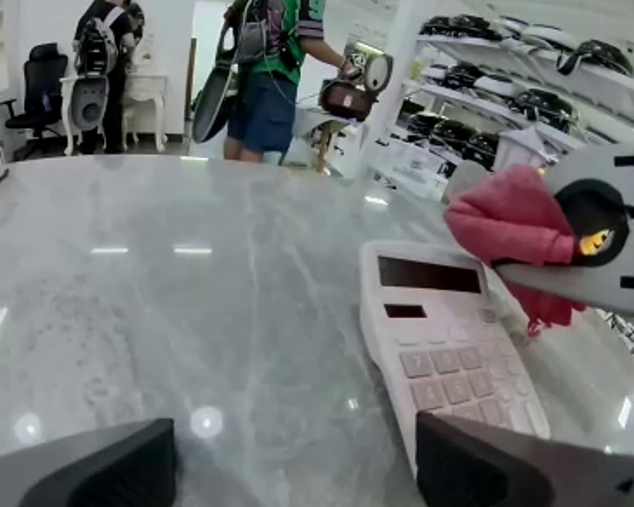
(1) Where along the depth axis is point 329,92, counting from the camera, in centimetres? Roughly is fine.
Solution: Around 155 cm
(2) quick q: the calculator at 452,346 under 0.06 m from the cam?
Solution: No
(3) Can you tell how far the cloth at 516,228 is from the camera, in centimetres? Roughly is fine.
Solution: Around 14 cm
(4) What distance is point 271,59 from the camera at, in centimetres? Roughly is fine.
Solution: Around 122 cm
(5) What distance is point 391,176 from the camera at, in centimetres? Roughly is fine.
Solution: Around 245 cm
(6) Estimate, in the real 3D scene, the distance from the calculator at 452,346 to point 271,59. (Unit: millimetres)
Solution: Around 1552 mm
